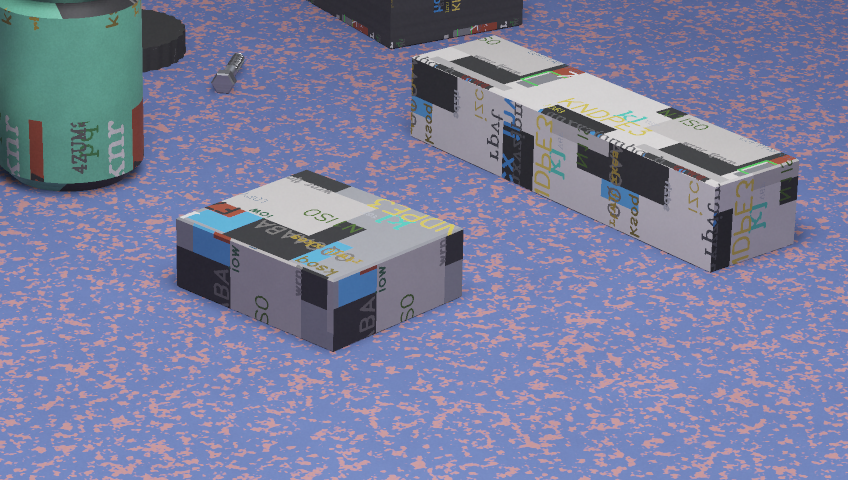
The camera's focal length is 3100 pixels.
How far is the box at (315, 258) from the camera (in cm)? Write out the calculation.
Actual size ≈ 10.0 cm
Endpoints: (191, 212), (440, 305)
Size in pixels = √((440 − 191)² + (305 − 212)²) = 266 px
Distance from the camera = focal length × actual size ÷ size in pixels = 3100 × 10.0 ÷ 266 = 116.5 cm
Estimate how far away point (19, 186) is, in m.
1.266
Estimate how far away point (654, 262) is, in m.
1.207
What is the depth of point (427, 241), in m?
1.148
